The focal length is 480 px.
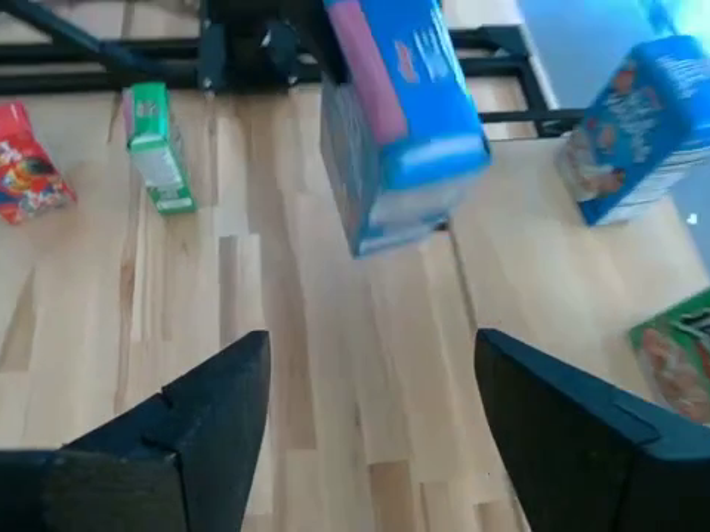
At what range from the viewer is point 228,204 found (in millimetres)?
548

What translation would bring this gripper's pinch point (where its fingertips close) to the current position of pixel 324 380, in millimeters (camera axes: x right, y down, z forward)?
(-36, 95, 362)

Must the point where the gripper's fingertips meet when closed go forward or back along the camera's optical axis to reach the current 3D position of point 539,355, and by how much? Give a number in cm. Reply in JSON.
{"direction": "back", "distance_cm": 1.8}

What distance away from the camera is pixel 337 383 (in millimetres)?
472

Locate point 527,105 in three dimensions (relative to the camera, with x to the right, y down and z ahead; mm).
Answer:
(232, -217, 657)

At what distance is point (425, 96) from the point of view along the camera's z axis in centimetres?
15.1

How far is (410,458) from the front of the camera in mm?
449

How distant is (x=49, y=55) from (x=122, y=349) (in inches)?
16.32

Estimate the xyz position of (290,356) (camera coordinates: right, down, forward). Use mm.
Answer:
(-65, 91, 478)

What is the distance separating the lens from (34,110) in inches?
22.79

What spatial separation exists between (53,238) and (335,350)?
33.2 centimetres

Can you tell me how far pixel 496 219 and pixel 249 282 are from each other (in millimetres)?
261

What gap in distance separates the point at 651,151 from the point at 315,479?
37.2 centimetres

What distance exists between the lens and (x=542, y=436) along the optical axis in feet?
0.26

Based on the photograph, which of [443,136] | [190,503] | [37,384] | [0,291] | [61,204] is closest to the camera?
[190,503]

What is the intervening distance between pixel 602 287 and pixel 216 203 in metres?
0.40

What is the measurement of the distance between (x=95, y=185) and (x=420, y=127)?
0.51m

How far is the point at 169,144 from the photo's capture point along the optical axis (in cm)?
43.6

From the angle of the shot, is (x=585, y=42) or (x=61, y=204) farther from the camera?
(x=585, y=42)

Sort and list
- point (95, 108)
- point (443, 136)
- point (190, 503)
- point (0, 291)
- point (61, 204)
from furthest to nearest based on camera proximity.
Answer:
point (95, 108), point (61, 204), point (0, 291), point (443, 136), point (190, 503)

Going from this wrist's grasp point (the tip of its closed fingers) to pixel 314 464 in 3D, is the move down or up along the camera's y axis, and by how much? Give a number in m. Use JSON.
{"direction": "down", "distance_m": 0.164}

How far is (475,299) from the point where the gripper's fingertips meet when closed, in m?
0.27

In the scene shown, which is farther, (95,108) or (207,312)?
(95,108)

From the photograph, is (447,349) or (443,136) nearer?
(443,136)

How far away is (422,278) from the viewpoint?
53.0 cm

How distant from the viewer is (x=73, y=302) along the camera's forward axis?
0.48m

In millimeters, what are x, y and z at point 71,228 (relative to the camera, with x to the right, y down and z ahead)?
(-315, -42, 515)
